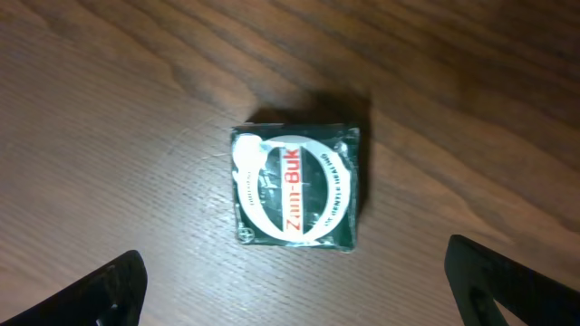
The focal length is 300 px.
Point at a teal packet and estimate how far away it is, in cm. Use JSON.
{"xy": [294, 161], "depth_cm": 14.2}
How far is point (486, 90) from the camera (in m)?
0.14
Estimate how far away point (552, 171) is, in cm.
14.9
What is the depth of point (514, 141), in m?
0.15
